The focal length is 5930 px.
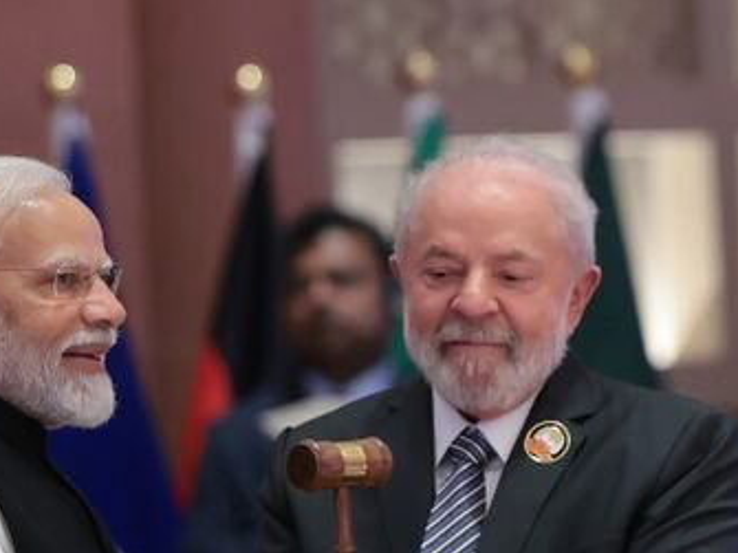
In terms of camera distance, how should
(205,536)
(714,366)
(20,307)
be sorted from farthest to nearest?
(714,366)
(205,536)
(20,307)

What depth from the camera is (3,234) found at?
23.8ft

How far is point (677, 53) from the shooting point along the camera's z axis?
16809mm

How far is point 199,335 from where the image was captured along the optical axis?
1484cm

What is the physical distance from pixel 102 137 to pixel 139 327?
513mm

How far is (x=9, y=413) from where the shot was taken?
286 inches

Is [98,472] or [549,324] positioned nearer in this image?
[549,324]

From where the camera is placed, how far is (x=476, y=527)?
25.5 ft

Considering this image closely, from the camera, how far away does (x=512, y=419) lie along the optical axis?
7.94 metres

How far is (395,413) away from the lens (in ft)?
26.6

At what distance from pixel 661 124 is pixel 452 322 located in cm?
874

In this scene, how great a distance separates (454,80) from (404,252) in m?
8.31

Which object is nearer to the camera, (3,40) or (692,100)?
(3,40)

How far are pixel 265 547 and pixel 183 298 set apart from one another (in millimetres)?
6818

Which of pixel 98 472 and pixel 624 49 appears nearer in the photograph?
pixel 98 472

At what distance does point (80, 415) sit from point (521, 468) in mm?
731

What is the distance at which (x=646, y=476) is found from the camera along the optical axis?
7.72 meters

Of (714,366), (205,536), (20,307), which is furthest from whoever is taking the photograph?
(714,366)

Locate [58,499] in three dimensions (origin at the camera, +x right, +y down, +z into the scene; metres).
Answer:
(-0.38, 0.27, 7.29)

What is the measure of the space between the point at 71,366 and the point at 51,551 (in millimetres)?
331

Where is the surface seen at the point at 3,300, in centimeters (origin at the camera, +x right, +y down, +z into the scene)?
(-45, 3, 724)

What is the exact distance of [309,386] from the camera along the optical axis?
13.0m

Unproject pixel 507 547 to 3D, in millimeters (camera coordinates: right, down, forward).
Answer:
(179, 349, 7637)
